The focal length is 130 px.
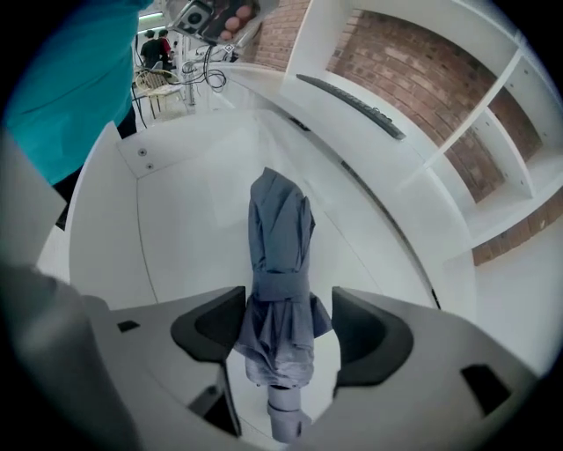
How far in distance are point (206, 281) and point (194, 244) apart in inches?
2.02

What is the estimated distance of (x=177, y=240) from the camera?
0.154 meters

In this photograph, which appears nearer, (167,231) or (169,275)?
(169,275)

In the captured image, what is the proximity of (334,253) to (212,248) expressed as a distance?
175 mm

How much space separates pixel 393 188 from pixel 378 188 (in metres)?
0.026

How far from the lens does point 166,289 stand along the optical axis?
0.125 meters

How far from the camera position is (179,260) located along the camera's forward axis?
145 mm

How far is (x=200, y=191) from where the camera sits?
190 mm

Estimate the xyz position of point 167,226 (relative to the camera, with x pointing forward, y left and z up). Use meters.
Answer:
(0.157, 0.170, -0.005)

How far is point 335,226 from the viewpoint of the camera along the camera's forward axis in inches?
8.32

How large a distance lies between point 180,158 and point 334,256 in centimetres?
32.6

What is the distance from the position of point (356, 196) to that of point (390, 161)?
10.1 centimetres

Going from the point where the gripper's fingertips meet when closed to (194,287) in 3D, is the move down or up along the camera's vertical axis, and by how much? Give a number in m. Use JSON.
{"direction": "down", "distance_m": 0.026}

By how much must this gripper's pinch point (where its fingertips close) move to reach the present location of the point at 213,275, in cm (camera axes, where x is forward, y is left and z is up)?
(4.2, 8.1, -1.1)

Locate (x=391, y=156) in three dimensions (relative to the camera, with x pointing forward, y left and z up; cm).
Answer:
(18.8, -19.4, 12.3)

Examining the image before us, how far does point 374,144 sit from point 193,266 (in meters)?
0.341

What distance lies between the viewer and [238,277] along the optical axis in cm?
15.3

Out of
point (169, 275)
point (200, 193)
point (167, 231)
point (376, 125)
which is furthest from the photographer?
point (376, 125)

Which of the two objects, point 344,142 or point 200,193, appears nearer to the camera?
point 344,142

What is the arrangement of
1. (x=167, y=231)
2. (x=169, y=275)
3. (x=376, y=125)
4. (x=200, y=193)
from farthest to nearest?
(x=376, y=125)
(x=200, y=193)
(x=167, y=231)
(x=169, y=275)

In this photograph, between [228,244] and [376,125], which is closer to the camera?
[228,244]

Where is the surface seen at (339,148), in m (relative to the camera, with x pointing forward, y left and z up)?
(0.158, -0.074, 0.102)

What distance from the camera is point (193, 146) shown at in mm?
201

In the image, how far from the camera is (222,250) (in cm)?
16.3

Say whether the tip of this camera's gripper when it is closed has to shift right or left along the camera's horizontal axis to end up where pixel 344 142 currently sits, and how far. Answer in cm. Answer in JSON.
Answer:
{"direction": "right", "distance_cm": 9.0}

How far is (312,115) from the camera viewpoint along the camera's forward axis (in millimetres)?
171

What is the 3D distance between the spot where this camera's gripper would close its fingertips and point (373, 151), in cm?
23.0
